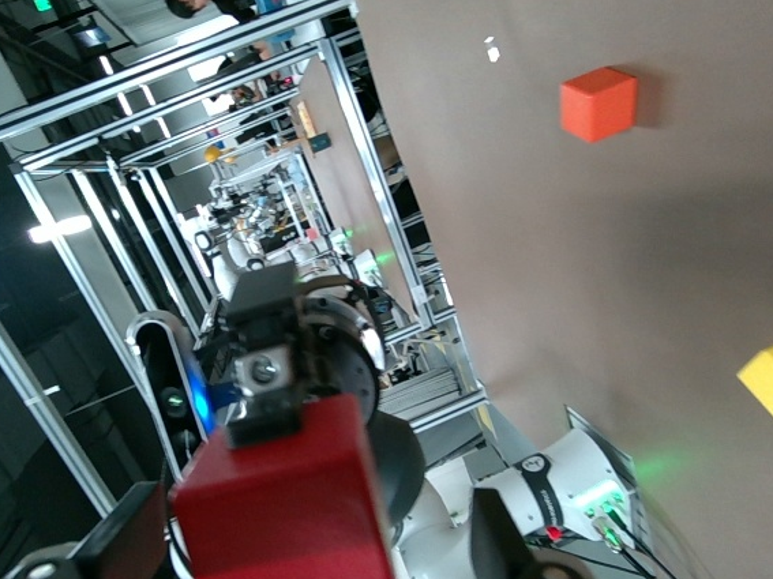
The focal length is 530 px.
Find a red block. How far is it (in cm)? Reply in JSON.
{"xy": [596, 102], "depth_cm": 49.8}
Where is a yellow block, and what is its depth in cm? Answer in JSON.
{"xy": [764, 375], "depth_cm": 42.6}
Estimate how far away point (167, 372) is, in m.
0.289
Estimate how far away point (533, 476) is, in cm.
90.2
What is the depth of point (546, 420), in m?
1.187
